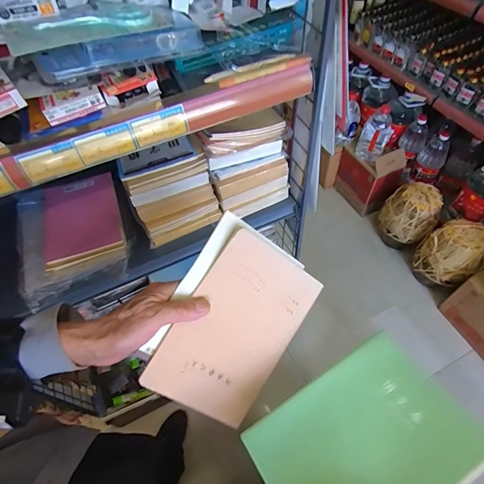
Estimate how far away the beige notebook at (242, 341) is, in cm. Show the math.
Edges: (280, 251), (186, 407)
Real size ~ 21.2 cm
Size in pixels = sqrt((280 - 186)**2 + (407 - 251)**2) = 182 px
Focal length ~ 330 px
Depth = focal length * real size / size in pixels = 330 * 21.2 / 182 = 38.4 cm
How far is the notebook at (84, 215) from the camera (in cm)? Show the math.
Edges: (44, 232), (120, 212)
Real size ~ 16.1 cm
Size in pixels = sqrt((120 - 44)**2 + (232 - 212)**2) = 79 px
Depth = focal length * real size / size in pixels = 330 * 16.1 / 79 = 67.3 cm
